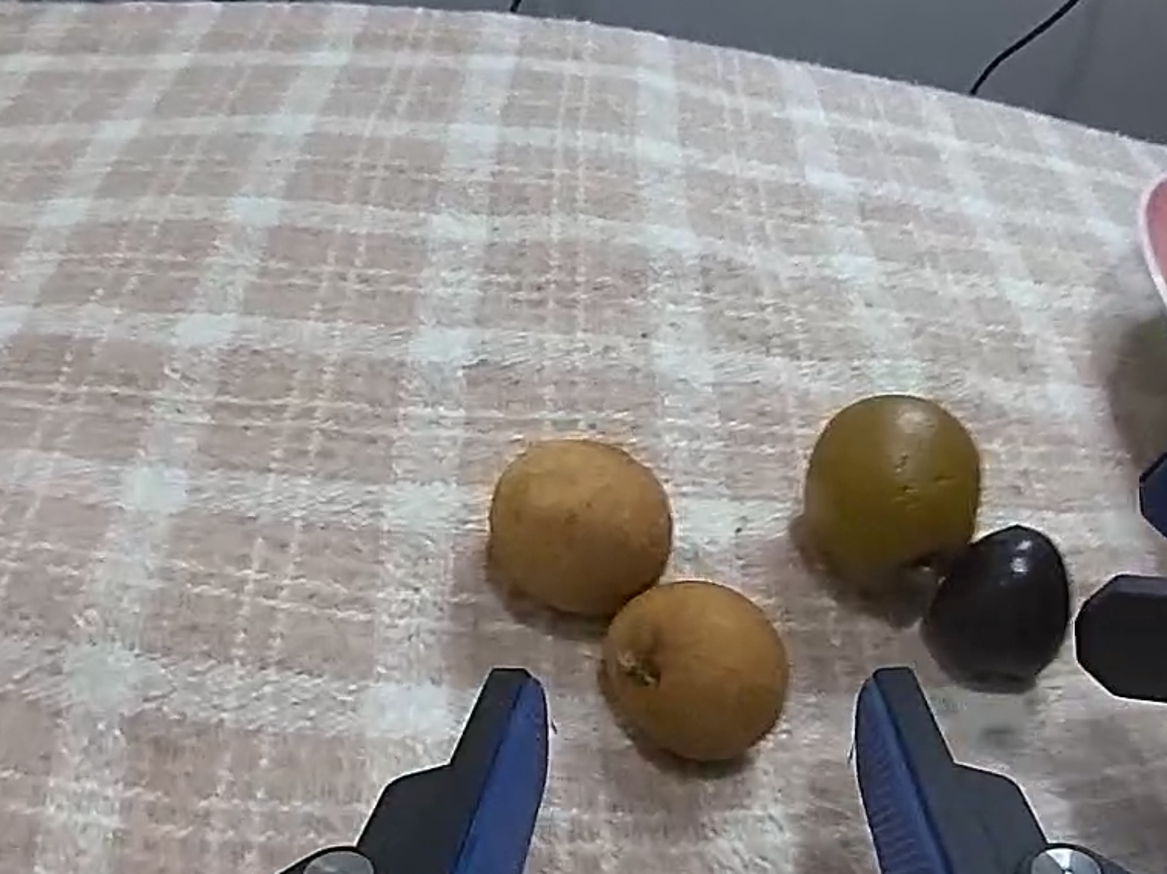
Input: Would shoving the plaid cloth at 25,536 rightward bring it closer to the middle of the picture? Answer in JSON.
Output: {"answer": "yes"}
Input: Which direction would be a mistaken instruction for sliding from the olive-green fruit at 895,461 over to the small brown fruit at 691,655 in this image, right or left? Answer in JSON.
Output: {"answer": "right"}
